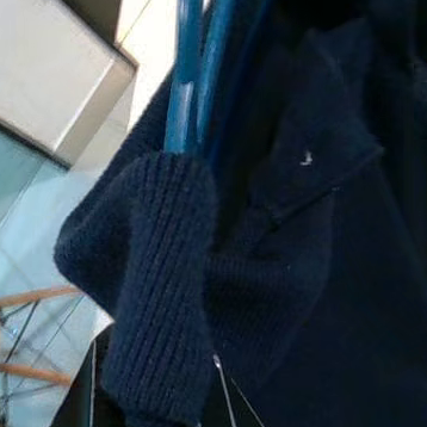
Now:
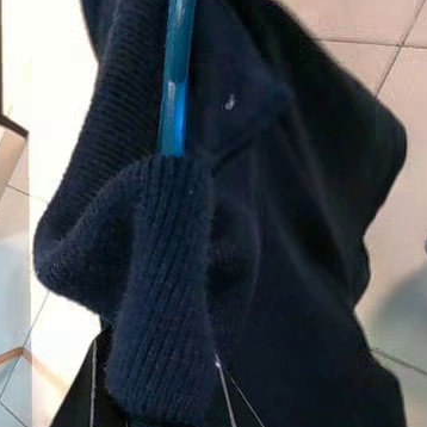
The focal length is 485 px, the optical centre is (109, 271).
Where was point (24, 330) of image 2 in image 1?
hidden
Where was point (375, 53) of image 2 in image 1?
out of view
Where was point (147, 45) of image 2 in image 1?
moved
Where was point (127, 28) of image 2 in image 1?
moved
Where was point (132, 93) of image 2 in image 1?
moved
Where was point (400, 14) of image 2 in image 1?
out of view
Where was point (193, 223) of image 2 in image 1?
on the gripper
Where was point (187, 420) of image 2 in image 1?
on the gripper
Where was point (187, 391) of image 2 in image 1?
on the gripper
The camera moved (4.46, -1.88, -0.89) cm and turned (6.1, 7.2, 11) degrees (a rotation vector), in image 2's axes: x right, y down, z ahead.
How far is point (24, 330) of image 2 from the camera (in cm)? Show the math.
In image 1: hidden, so can't triangulate
Depth by eye ≈ 127.0 cm
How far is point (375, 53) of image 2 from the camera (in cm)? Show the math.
In image 1: out of view, so can't triangulate
Depth by eye ≈ 93.3 cm
